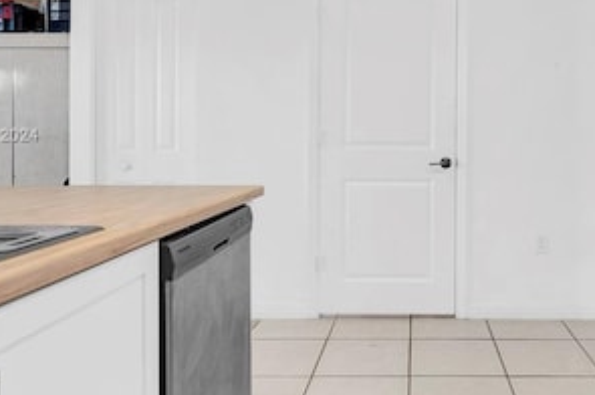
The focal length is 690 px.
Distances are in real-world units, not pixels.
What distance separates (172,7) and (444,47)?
1754 mm

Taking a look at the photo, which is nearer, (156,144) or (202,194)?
(202,194)

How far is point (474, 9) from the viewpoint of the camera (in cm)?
410

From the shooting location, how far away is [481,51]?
13.5ft

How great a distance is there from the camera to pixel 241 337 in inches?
93.4

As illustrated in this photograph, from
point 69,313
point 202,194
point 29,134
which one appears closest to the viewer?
point 69,313

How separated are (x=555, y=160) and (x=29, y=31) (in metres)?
3.65

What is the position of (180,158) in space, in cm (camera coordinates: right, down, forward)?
(-72, -26, 461)

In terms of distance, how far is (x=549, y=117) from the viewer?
4077 millimetres

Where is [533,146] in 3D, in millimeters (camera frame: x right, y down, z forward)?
(1471, -316, 4119)

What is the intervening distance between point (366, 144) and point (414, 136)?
31cm

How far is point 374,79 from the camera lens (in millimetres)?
4295

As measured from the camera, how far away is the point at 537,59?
405 cm

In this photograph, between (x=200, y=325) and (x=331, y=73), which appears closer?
(x=200, y=325)

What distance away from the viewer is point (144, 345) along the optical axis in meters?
1.61

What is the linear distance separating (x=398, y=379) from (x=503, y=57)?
206 centimetres

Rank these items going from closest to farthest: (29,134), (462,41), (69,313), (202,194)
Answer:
(69,313)
(202,194)
(462,41)
(29,134)

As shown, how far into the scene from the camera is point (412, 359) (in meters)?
3.55

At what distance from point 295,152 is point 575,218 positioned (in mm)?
1807

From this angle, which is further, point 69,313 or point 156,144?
point 156,144

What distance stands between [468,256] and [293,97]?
149 centimetres

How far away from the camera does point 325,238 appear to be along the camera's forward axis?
4.43 m

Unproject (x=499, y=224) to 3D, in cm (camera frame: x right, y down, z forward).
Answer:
(127, 17, 421)
